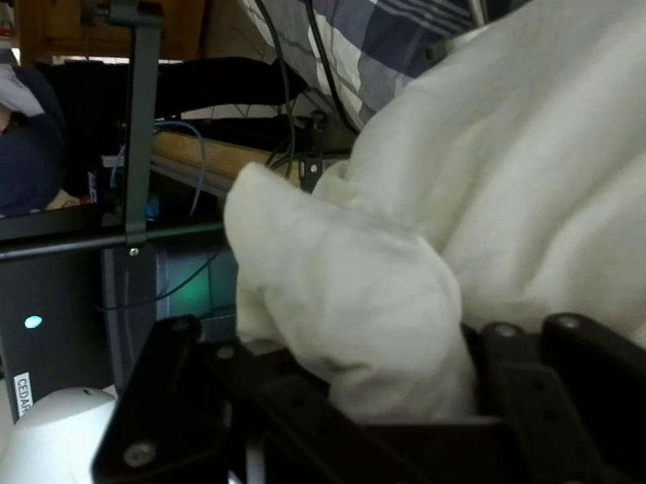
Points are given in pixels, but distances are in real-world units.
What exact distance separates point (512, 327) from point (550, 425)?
4.3 cm

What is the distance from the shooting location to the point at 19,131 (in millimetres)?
1034

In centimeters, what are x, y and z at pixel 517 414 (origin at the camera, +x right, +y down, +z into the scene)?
(3.4, 3.0, 8.9)

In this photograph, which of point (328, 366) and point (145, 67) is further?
point (145, 67)

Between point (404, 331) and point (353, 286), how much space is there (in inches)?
0.62

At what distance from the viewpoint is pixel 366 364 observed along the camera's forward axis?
0.353ft

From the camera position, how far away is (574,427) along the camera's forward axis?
0.281 feet

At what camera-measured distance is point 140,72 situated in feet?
1.57

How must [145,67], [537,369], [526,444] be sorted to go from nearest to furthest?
1. [526,444]
2. [537,369]
3. [145,67]

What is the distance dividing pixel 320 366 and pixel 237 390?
0.079 ft

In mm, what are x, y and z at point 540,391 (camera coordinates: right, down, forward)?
(40, 28, 94)

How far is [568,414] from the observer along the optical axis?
0.09 meters

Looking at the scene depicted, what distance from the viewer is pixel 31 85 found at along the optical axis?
108.1 centimetres

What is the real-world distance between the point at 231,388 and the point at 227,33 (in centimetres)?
205.9

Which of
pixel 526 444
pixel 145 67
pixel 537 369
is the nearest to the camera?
pixel 526 444

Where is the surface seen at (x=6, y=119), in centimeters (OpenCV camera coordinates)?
(-68.2, -26.4, 102.1)

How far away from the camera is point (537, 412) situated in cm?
8.8

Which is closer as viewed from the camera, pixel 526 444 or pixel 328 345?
pixel 526 444

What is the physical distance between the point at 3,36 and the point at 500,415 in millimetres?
3169

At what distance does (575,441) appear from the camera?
0.08 meters

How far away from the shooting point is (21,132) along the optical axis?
1.04 meters

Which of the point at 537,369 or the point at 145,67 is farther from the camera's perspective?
the point at 145,67

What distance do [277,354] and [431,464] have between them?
48 millimetres
